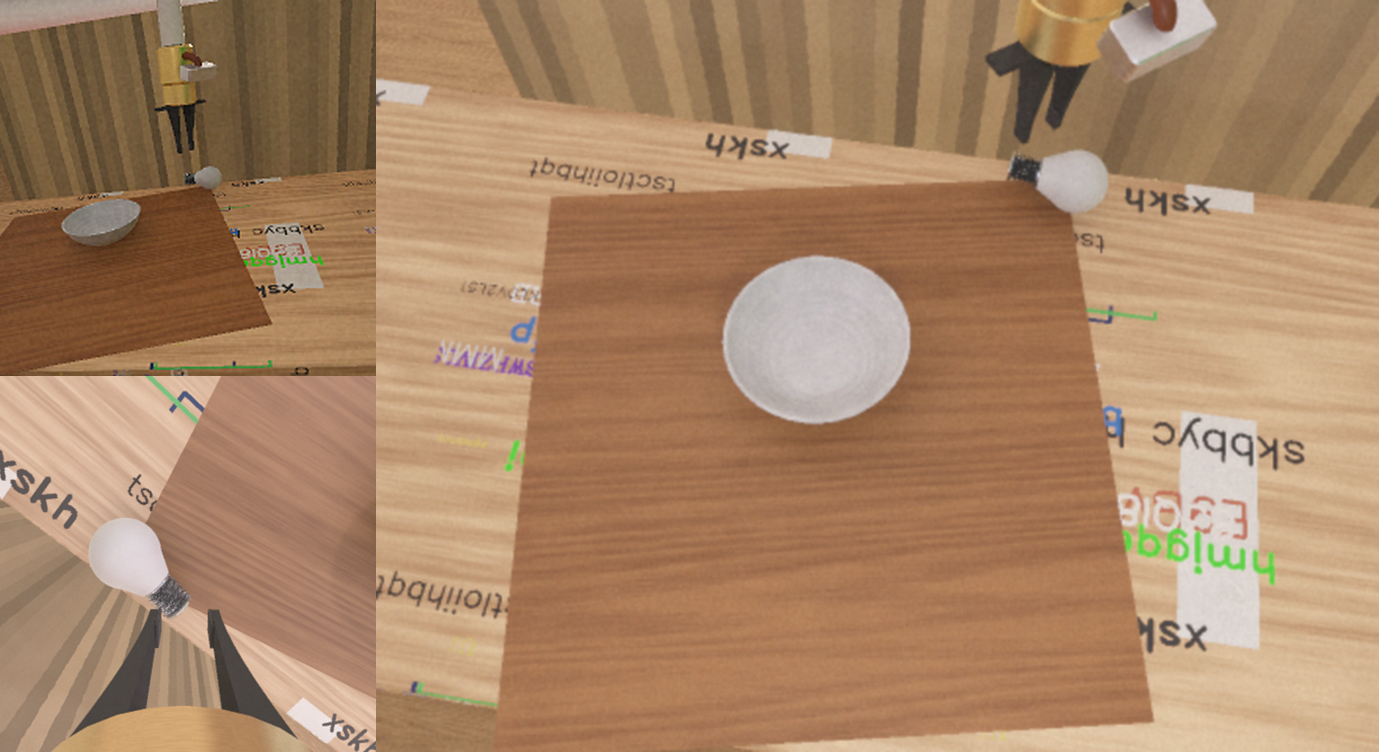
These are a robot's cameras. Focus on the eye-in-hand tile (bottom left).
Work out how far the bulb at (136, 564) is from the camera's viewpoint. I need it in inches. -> 7.7 inches
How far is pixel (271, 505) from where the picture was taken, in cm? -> 23.8 centimetres
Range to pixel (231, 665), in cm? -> 9.9 centimetres
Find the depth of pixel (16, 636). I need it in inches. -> 21.3 inches
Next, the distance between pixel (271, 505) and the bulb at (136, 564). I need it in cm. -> 11.7 centimetres
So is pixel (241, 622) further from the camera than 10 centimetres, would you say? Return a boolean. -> true
